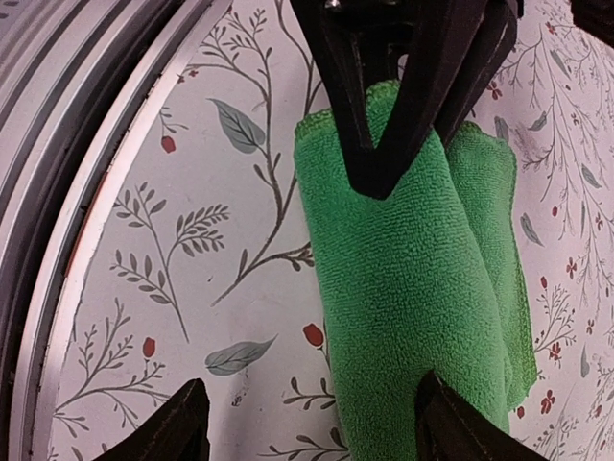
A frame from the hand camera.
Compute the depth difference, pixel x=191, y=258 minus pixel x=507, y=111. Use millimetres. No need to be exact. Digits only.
-51
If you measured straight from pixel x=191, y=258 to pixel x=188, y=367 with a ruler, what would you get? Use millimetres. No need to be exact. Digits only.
46
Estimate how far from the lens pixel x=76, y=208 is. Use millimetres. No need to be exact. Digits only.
130
